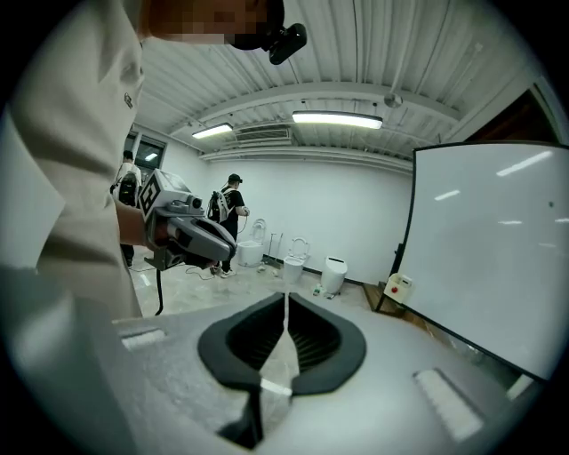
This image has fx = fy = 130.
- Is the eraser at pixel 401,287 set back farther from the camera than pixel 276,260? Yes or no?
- No
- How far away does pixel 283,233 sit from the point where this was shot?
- 10.3 feet
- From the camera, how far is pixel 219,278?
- 6.4 feet
